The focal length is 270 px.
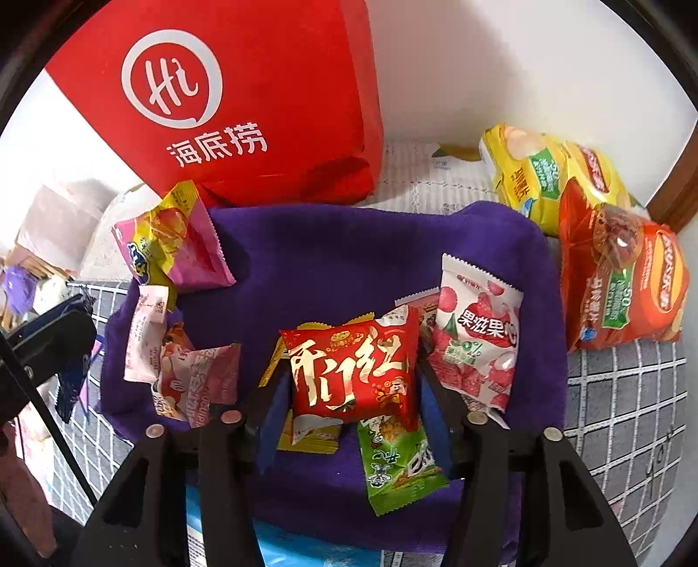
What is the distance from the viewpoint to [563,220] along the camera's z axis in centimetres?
14.3

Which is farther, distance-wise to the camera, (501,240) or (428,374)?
(501,240)

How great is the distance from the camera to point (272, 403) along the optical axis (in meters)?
0.084

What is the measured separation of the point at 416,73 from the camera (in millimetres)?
183

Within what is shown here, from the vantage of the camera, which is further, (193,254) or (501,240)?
(193,254)

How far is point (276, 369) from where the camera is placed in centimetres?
10.5

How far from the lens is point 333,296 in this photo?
18.9 centimetres

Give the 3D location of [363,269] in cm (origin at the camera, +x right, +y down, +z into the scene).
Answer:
(0.6, -1.9, 18.9)

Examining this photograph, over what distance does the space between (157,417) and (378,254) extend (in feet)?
0.765

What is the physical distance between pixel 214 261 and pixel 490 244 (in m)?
0.205

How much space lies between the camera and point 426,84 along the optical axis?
0.193 m

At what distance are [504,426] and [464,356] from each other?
0.171 ft

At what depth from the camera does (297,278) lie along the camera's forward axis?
0.645ft

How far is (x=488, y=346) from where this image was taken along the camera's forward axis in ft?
0.407

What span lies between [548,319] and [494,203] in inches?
3.82

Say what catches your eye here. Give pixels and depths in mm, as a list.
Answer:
- white fruit-snack packet (475, 331): 128 mm
- green packet (399, 466): 101 mm

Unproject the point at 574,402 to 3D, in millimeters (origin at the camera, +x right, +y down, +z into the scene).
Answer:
(161, 77, 135)

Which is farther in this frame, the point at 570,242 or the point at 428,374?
the point at 570,242
